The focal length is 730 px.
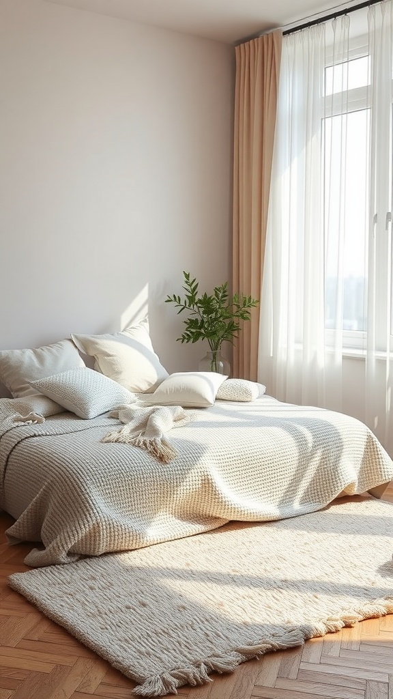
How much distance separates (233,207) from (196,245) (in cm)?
38

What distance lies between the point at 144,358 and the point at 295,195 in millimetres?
1416

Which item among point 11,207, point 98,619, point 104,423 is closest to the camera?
point 98,619

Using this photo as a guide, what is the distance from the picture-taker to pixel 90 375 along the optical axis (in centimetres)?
379

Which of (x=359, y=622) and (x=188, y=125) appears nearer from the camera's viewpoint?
(x=359, y=622)

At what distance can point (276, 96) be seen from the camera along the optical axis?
15.4 ft

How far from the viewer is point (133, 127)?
462cm

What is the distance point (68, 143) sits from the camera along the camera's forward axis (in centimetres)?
436

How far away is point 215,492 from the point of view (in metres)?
3.11

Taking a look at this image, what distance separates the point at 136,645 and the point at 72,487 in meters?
0.78

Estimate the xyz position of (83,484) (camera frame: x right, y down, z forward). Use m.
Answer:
(-0.43, 0.52, 2.82)

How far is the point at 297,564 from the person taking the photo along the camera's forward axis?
280 centimetres

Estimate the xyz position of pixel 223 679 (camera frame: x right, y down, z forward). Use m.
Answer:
(0.08, 0.93, 2.07)

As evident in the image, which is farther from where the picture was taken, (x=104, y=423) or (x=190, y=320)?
(x=190, y=320)

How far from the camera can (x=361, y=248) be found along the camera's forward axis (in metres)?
4.32

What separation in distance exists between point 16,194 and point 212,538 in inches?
89.8

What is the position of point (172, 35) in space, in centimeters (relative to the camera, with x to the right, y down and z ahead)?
(-15, -203, 474)

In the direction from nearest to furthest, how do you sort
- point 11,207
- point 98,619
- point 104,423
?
point 98,619 < point 104,423 < point 11,207

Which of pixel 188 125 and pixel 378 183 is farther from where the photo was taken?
pixel 188 125

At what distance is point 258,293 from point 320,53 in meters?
1.53

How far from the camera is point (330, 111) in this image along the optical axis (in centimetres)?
440

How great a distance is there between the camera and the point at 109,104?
14.8ft

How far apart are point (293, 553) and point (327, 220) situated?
2.24 m
